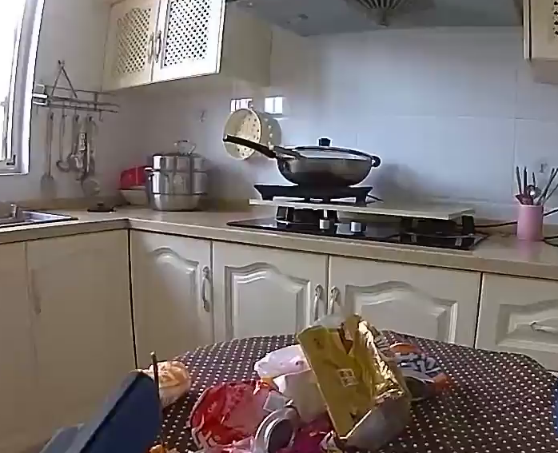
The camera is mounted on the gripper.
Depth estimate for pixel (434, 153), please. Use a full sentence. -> In camera coordinates, pixel (434, 153) has a depth of 65.5 inches.
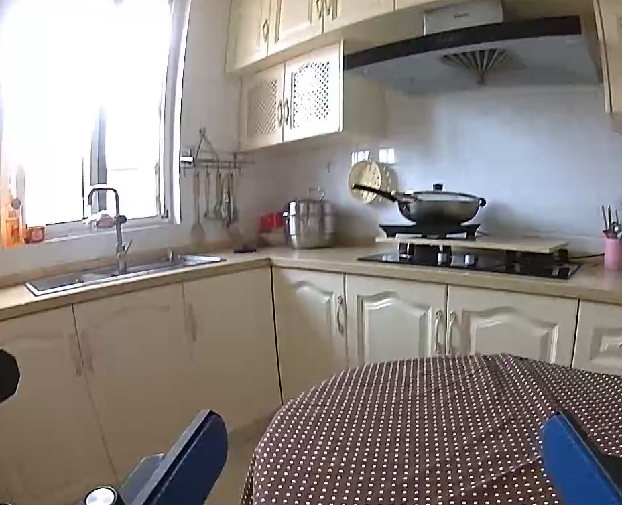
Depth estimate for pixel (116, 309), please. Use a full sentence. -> In camera coordinates, pixel (116, 309) has a depth of 50.4 inches.
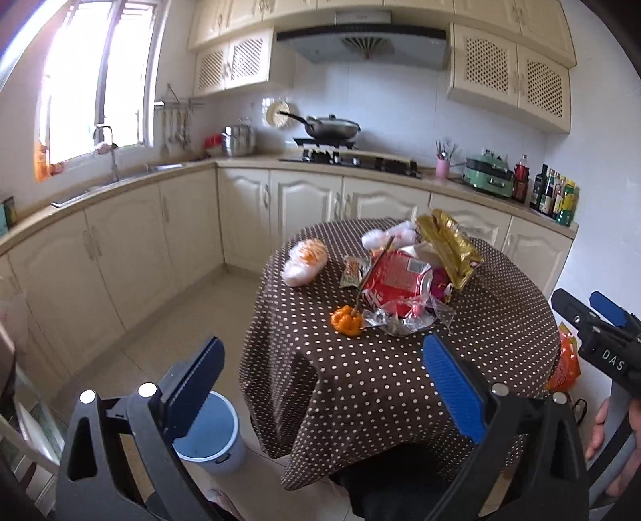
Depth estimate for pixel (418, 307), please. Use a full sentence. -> In camera coordinates, pixel (418, 307) has a depth of 11.0 inches.
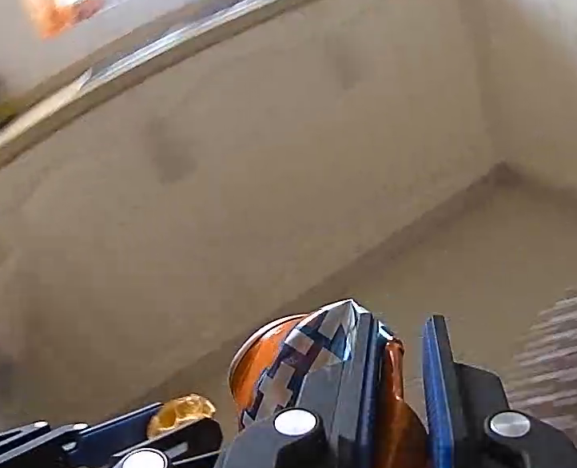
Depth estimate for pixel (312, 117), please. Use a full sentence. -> In camera coordinates, pixel (312, 117) has a depth of 44.1 inches.
